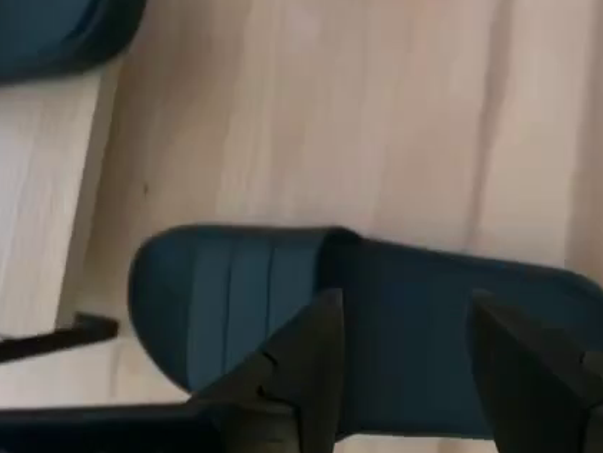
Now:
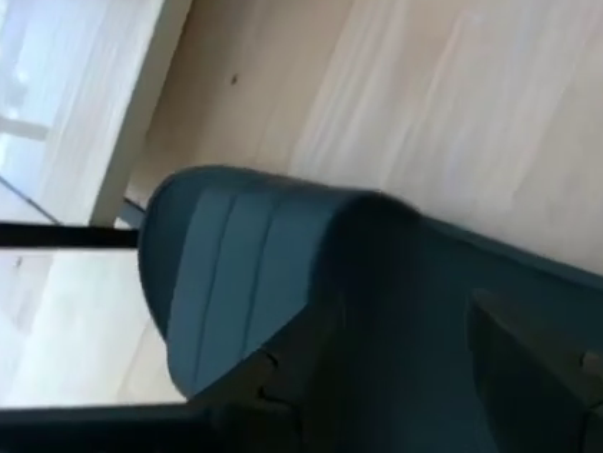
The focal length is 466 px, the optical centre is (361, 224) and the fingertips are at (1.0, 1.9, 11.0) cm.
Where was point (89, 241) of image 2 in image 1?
[49, 346]
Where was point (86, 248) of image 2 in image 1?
[44, 353]
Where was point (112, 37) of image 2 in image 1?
[43, 176]
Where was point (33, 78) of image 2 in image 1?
out of view
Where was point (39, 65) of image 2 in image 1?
out of view
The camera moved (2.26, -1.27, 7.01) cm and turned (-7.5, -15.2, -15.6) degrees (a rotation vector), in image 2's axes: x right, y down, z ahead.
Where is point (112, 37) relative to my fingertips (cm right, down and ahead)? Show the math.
Same point in image 1: (43, 176)
Lens distortion: small
With the camera's turn undone = (43, 176) rotated by (7.5, 15.2, 15.6) degrees = (221, 63)
Shift in x = 221 − 112 = 109 px
Pixels from centre = 221 − 361 = -140 px
Depth = (focal length × move right − pixels from centre × move ahead) / shift = (466 × 2.26 − (-140) × 7.01) / 109 = (1053.16 − (-981.4)) / 109 = 2034.56 / 109 = 18.7 cm
Right of the camera ≈ -10.2 cm
Down from the camera ≈ -7.5 cm
From the fingertips = (right, down, depth) − fingertips = (-10.2, -7.5, 18.7) − (1.0, 1.9, 11.0) = (-11.2, -9.4, 7.7) cm
Is that point where the fingertips would close? no
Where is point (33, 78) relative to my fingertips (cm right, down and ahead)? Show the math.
Same point in image 1: out of view, so can't triangulate
Depth ≈ 22.0 cm
Right of the camera ≈ -15.7 cm
Down from the camera ≈ -7.0 cm
From the fingertips = (right, down, depth) − fingertips = (-15.7, -7.0, 22.0) − (1.0, 1.9, 11.0) = (-16.7, -8.9, 11.0) cm
Is that point where the fingertips would close? no
